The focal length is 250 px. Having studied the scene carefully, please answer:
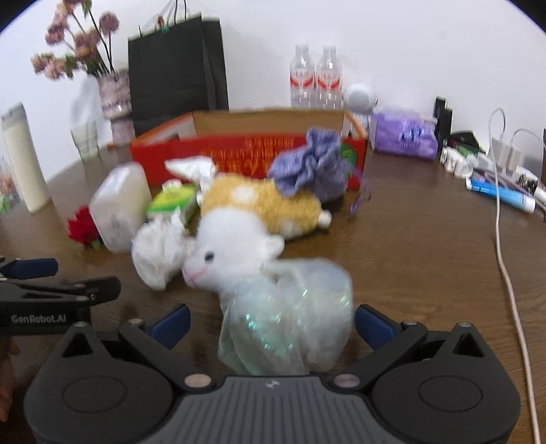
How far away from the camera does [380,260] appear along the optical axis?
0.681 feet

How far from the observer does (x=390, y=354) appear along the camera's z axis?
6.6 cm

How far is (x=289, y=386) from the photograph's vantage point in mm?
54

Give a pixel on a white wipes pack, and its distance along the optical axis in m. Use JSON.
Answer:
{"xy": [119, 208], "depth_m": 0.202}

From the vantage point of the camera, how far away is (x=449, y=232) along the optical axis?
0.24 m

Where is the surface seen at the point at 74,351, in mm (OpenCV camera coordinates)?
(-67, 36, 60)

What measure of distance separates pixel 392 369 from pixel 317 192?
0.18m

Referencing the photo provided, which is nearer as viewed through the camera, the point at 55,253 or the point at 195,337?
the point at 195,337

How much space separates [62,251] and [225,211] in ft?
0.77

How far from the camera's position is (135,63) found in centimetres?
46.6

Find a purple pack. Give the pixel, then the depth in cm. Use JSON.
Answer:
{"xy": [404, 135], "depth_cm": 40.3}

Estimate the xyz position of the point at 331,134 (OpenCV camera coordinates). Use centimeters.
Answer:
(4.4, -8.5, 17.8)

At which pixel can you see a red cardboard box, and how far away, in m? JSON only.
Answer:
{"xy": [238, 153], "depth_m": 0.307}

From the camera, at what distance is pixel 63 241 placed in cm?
24.9

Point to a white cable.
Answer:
(505, 275)

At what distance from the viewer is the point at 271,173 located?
0.725ft

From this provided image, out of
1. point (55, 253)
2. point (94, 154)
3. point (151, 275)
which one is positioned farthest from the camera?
point (94, 154)

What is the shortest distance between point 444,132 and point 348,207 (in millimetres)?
440

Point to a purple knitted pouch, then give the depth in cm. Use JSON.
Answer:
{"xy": [310, 167], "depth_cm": 17.9}

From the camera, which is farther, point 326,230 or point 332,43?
point 332,43

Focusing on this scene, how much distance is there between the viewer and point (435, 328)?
14.9 cm

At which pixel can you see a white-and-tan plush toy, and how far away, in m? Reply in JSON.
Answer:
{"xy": [246, 218], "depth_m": 0.174}

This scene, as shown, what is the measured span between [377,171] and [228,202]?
27.3cm
